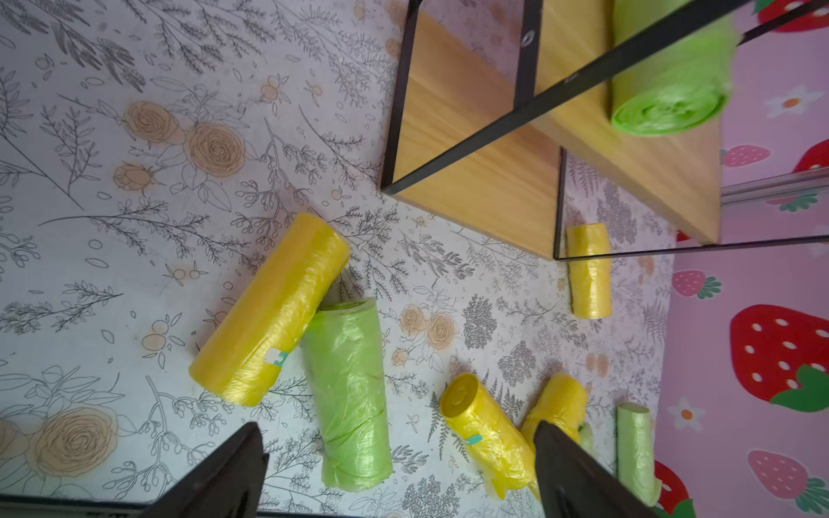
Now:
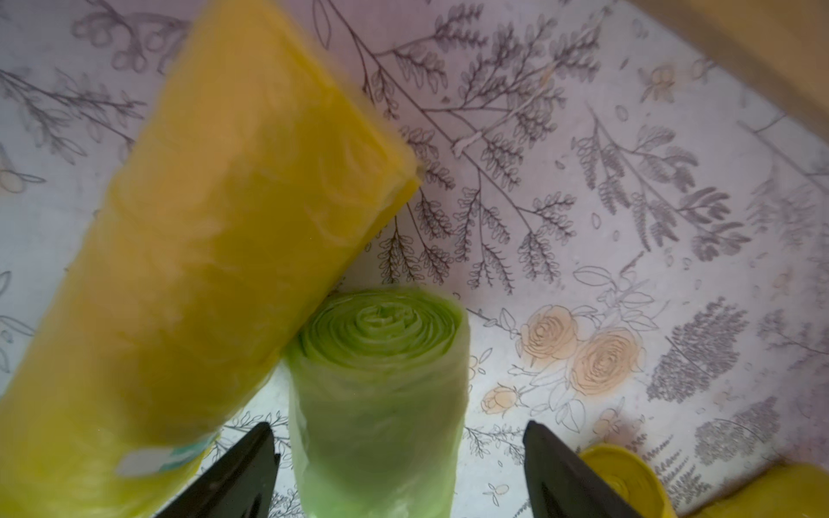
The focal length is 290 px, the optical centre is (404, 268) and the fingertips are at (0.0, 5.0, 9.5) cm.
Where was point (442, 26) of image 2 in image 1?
[347, 212]
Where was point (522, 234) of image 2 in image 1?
[389, 275]
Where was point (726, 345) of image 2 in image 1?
[488, 316]
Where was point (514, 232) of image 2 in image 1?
[386, 275]
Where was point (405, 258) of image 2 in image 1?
[346, 290]
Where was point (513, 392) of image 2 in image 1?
[404, 351]
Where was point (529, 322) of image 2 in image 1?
[402, 313]
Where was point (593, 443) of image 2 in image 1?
[452, 378]
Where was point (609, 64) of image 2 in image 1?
[402, 218]
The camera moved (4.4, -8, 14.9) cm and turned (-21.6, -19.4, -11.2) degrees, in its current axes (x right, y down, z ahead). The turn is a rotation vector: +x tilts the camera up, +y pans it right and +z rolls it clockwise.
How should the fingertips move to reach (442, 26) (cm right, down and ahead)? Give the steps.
Match in image 1: (347, 212)
Lens distortion: small
Without the rotation = (347, 212) rotated by (21.6, 19.4, 11.2) degrees = (472, 81)
Parallax in y = 81 − 26 = 55 px
Pixels from centre = 81 − 268 = -187 px
Depth = (focal length × move down − pixels from centre × move ahead) ÷ parallax = (290 × (-8) − (-187) × 14.9) ÷ 55 = (-2320 − (-2786.3)) ÷ 55 = 466.3 ÷ 55 = 8.5 cm
Right of the camera ≈ 1.1 cm
Down from the camera ≈ -6.7 cm
Offset = (right, down, depth) − fingertips = (1.1, -6.7, 8.5) − (0.0, 5.0, 9.5) = (1.1, -11.7, -1.0) cm
If I closed now, would that point be between the fingertips? no
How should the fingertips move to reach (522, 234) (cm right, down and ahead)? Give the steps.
Match in image 1: (389, 275)
Lens distortion: small
Without the rotation = (389, 275) rotated by (21.6, 19.4, 11.2) degrees = (503, 166)
Parallax in y = 166 − 234 = -68 px
Pixels from centre = 166 − 268 = -102 px
Depth = (focal length × move down − pixels from centre × move ahead) ÷ parallax = (290 × (-8) − (-102) × 14.9) ÷ (-68) = (-2320 − (-1519.8)) ÷ (-68) = -800.2 ÷ (-68) = 11.8 cm
Right of the camera = (x − centre x) × depth ÷ focal length = (522 − 404) × 11.8 ÷ 290 = 4.8 cm
Down from the camera = (y − centre y) × depth ÷ focal length = (234 − 268) × 11.8 ÷ 290 = -1.4 cm
Offset = (right, down, depth) − fingertips = (4.8, -1.4, 11.8) − (0.0, 5.0, 9.5) = (4.8, -6.4, 2.3) cm
If I closed now, would that point be between the fingertips? no
